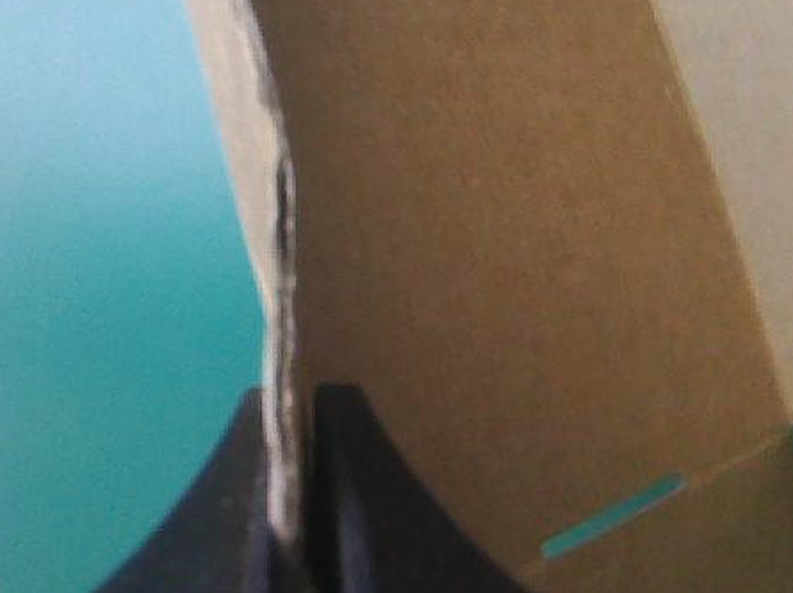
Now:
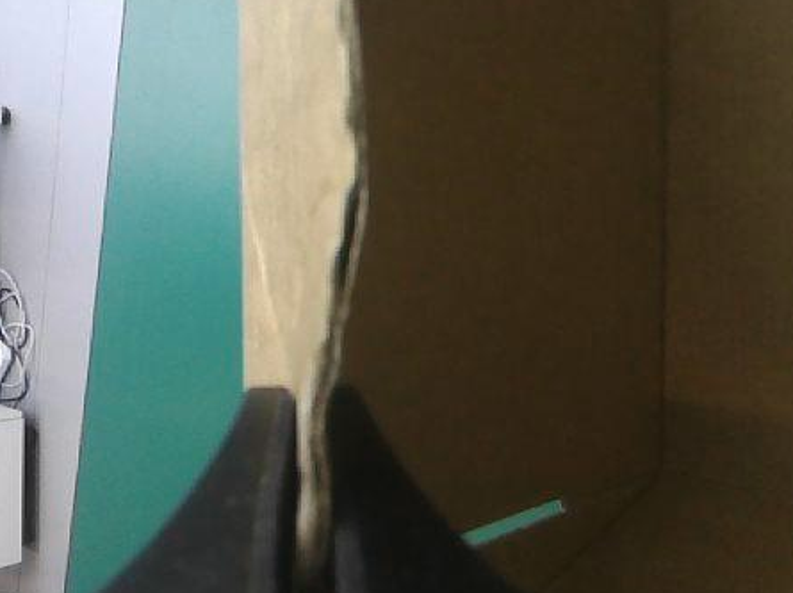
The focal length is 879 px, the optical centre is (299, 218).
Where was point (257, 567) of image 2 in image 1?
on the gripper
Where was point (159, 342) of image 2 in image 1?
[77, 231]
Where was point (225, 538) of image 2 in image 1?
on the gripper
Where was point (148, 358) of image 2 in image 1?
[64, 252]
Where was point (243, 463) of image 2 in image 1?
on the gripper
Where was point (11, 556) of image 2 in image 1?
out of view
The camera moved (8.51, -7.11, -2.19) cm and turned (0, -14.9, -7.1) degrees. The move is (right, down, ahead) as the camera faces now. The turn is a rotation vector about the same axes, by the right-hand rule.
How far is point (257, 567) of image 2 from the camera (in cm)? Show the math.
In image 1: it moves with the camera, so can't triangulate
Depth by eye: about 7.5 cm
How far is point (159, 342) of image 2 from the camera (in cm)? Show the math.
In image 1: (77, 231)
Lens distortion: small
With the camera's turn undone = (77, 231) rotated by (0, 14.9, 7.1) degrees = (310, 218)
Parallax in x = 310 - 159 = 151 px
Pixels from centre = 310 - 299 = 11 px
Depth = (focal length * move right - pixels from centre * move ahead) / parallax = (879 * 8.51 - 11 * (-2.19)) / 151 = (7480.29 - (-24.09)) / 151 = 7504.38 / 151 = 49.7 cm
